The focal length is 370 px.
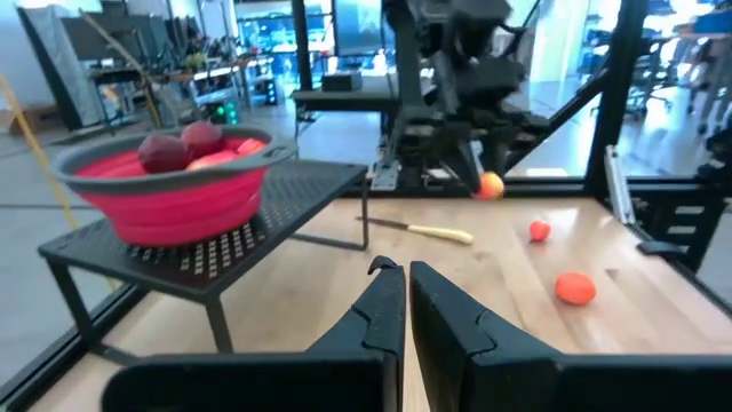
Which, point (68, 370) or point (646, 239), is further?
point (646, 239)

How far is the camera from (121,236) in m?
0.327

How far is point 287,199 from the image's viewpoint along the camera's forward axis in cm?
43.2

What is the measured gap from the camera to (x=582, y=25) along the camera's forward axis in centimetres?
442.9

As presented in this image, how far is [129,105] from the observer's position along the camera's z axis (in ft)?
14.094

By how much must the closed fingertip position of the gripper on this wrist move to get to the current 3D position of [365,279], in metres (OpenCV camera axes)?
(-0.015, 0.077, 0.403)

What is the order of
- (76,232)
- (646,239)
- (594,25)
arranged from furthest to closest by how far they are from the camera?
1. (594,25)
2. (646,239)
3. (76,232)

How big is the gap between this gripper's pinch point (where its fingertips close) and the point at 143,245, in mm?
304

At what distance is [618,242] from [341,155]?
264.4 cm

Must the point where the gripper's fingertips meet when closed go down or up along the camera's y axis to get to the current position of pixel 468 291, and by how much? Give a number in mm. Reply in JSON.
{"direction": "down", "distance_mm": 86}

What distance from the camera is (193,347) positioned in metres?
0.408

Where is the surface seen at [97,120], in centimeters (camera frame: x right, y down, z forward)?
(-351.6, -115.6, 475.2)

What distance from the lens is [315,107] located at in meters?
1.229

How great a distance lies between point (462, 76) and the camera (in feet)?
1.404

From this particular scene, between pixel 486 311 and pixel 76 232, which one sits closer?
pixel 486 311

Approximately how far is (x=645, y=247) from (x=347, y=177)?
0.451m

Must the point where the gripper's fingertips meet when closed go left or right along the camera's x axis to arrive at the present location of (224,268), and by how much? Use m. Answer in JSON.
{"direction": "left", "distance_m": 0.129}

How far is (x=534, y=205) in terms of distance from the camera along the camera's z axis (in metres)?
0.702

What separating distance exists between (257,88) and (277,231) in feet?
17.371

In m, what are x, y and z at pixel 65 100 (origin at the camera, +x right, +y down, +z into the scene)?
(-3.761, -1.362, 4.543)

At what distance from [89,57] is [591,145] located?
4.418 metres

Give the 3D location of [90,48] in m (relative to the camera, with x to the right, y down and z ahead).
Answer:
(-2.665, -1.546, 3.511)

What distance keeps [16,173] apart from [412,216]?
481.9 centimetres

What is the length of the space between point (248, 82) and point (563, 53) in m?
4.116

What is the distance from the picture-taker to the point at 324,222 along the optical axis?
2.226 ft

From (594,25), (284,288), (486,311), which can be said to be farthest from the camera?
(594,25)

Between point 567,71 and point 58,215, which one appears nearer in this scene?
point 58,215
